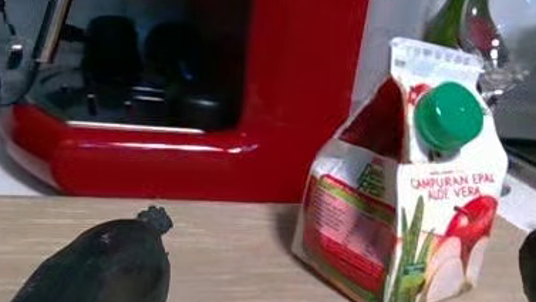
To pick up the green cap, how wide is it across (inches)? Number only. 1.2
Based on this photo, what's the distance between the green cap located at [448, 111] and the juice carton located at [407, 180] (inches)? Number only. 1.3
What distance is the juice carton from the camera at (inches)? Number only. 9.5
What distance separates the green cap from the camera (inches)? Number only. 9.6
